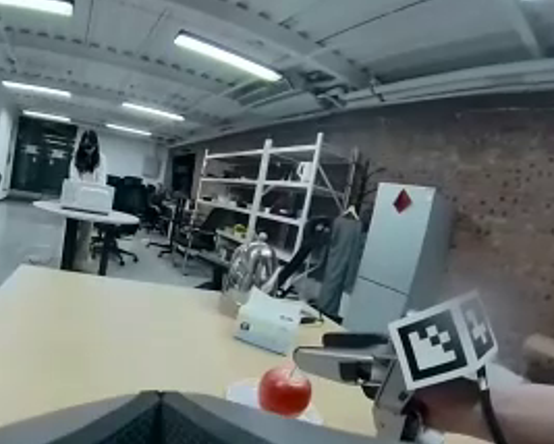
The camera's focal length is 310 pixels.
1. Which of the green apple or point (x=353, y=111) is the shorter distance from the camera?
green apple not found
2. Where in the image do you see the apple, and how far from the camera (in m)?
(x=285, y=389), 0.43 m
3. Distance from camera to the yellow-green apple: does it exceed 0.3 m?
not in frame
